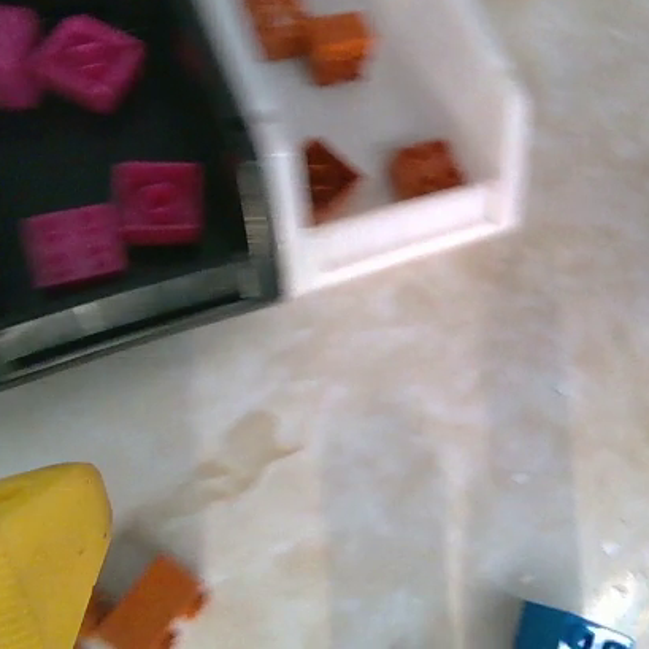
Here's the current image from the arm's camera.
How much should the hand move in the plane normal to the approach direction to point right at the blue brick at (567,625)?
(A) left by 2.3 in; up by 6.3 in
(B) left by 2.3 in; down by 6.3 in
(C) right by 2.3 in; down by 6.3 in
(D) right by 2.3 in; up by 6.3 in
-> (C)
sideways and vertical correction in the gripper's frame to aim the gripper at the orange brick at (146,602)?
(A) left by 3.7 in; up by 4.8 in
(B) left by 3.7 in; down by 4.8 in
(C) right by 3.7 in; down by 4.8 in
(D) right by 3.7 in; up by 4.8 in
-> (B)
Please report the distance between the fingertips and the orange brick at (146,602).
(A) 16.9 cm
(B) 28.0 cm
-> (A)
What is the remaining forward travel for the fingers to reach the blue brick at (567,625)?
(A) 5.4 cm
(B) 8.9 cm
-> (B)
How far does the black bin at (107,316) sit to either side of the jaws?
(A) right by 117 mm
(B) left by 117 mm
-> (B)
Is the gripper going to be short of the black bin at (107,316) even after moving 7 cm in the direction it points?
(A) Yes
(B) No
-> (A)
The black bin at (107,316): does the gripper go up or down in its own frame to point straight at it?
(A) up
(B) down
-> (B)
